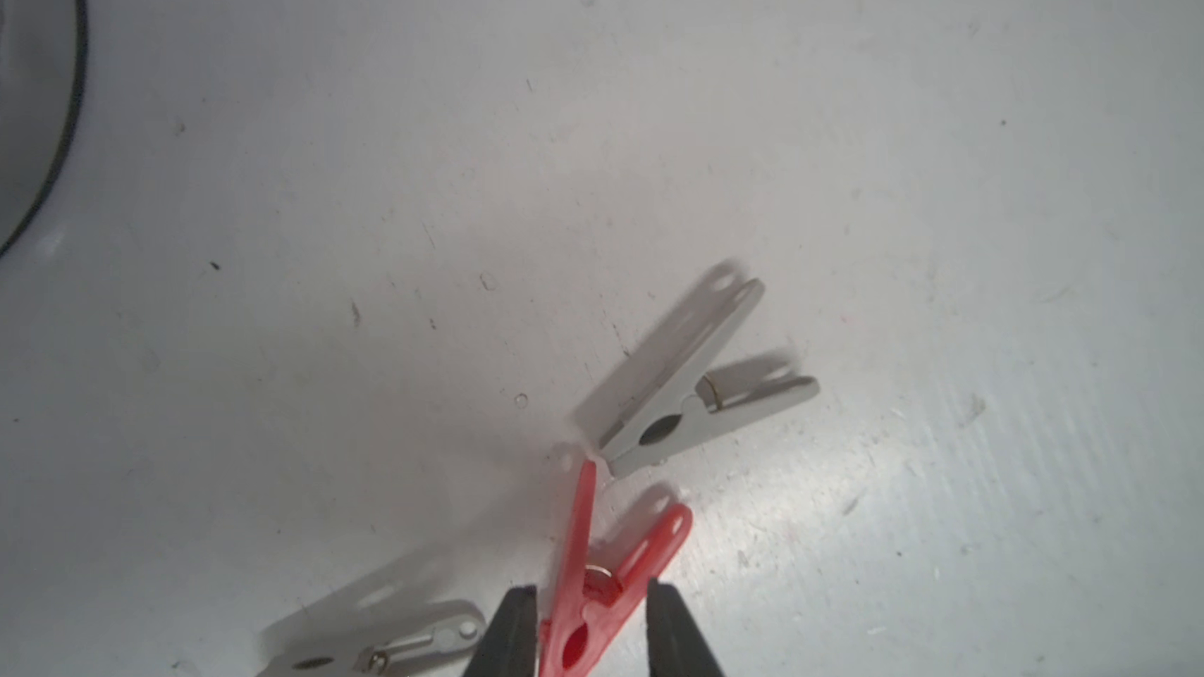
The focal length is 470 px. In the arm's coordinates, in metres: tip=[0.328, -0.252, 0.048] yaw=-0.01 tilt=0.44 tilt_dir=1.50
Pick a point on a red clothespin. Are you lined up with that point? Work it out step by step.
Red clothespin: pixel (596, 599)
Spot straight below the gripper: (552, 511)
Gap right in the picture ≈ 0.011 m
Gap up in the picture ≈ -0.020 m
Picture right, in the arm's axes = (cos(yaw), sin(yaw)) = (cos(-0.01), sin(-0.01)) = (1.000, -0.010)
Picture up, in the arm's axes = (-sin(yaw), cos(yaw)) = (0.010, 1.000)
Move = gap right · picture right + gap up · picture up = 0.011 · (1.000, -0.010) + (-0.020) · (0.010, 1.000) = (0.011, -0.020) m
Target = tip + move = (0.328, -0.252) + (0.011, -0.020) = (0.339, -0.272) m
Distance to move = √(0.011² + (-0.020)²) = 0.023 m
Lined up (within 0.02 m)? 0.023 ≥ 0.02, so no
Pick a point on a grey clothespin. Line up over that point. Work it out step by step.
Grey clothespin: pixel (691, 403)
Spot straight below the gripper: (552, 511)
Gap right in the picture ≈ 0.038 m
Gap up in the picture ≈ 0.028 m
Picture right, in the arm's axes = (cos(yaw), sin(yaw)) = (cos(-0.01), sin(-0.01)) = (1.000, -0.010)
Picture up, in the arm's axes = (-sin(yaw), cos(yaw)) = (0.010, 1.000)
Move = gap right · picture right + gap up · picture up = 0.038 · (1.000, -0.010) + 0.028 · (0.010, 1.000) = (0.038, 0.028) m
Target = tip + move = (0.328, -0.252) + (0.038, 0.028) = (0.366, -0.224) m
Distance to move = √(0.038² + 0.028²) = 0.047 m
Lined up before moving (within 0.02 m)? 0.047 ≥ 0.02, so no
